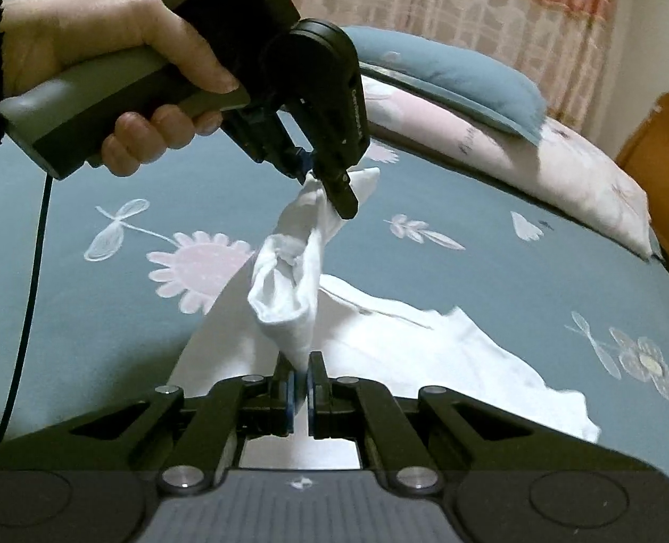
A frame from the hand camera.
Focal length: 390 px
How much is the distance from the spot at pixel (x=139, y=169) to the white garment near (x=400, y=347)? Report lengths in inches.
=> 17.7
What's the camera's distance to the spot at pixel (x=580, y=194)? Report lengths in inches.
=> 33.0
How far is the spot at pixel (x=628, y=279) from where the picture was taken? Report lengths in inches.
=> 25.9
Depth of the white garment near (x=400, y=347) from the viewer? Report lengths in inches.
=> 13.5
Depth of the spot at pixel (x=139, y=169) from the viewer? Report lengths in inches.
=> 20.9
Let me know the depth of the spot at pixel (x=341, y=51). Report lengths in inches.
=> 6.5
